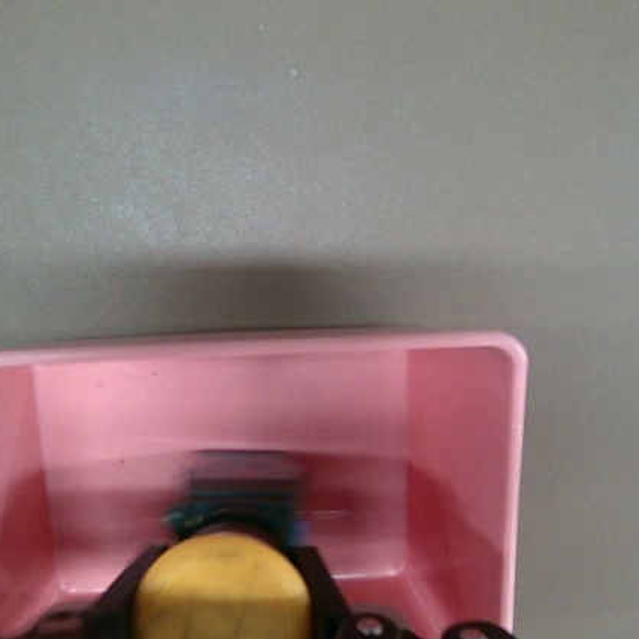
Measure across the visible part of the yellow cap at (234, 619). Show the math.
True size ≈ 3.9 cm
Opposite edges: (134, 619), (311, 619)
Size in the image = 311 − 134 = 177 px
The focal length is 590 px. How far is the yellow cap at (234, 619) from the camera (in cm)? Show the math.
Distance from the camera = focal length × true size / size in the image = 590 × 3.9 / 177 = 13.0 cm
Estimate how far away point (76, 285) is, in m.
0.192
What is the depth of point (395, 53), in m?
0.185
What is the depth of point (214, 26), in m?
0.181
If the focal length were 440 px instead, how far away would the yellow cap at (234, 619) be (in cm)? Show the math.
Distance from the camera = focal length × true size / size in the image = 440 × 3.9 / 177 = 9.7 cm
